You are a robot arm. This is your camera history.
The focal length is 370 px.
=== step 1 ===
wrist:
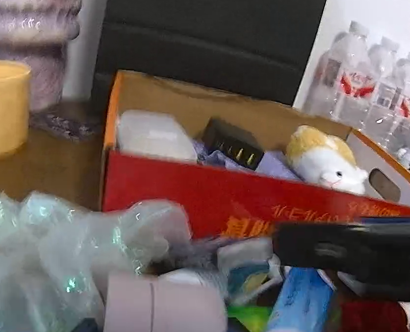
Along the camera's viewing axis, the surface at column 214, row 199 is 241 mm out.
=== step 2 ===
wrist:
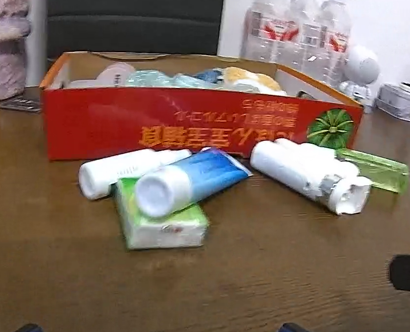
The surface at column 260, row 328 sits 177 mm from the camera.
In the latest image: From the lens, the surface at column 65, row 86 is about 428 mm away.
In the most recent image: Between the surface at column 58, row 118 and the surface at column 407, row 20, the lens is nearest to the surface at column 58, row 118.
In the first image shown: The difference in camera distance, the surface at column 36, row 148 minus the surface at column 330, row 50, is -206 mm.
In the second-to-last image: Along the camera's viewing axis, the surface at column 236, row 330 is 123 mm out.
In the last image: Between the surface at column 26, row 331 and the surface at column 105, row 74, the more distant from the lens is the surface at column 105, row 74.
